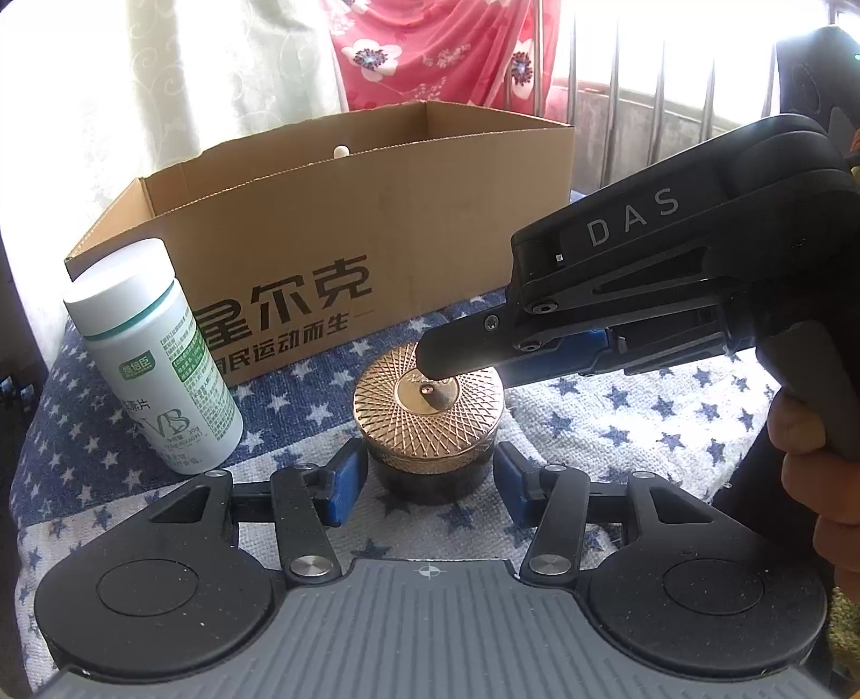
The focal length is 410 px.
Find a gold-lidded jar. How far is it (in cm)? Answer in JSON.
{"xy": [428, 433], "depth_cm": 13.0}
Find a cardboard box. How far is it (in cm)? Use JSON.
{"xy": [296, 251], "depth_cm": 18.1}
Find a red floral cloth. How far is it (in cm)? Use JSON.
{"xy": [398, 49], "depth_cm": 114.3}
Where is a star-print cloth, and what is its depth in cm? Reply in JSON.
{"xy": [685, 423], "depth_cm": 19.4}
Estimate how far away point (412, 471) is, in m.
0.134
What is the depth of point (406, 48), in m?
1.132
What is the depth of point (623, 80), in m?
0.823
